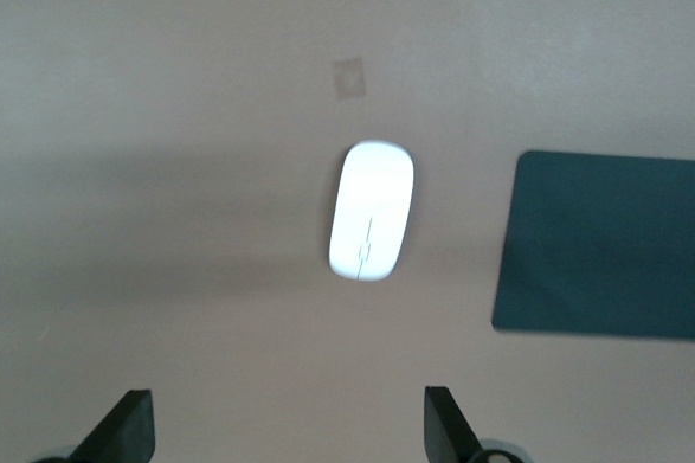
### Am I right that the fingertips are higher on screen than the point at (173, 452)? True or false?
True

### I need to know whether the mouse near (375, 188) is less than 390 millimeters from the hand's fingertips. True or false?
True

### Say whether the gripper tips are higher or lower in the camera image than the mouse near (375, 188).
Lower

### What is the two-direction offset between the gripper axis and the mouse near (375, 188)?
54 millimeters right, then 71 millimeters up

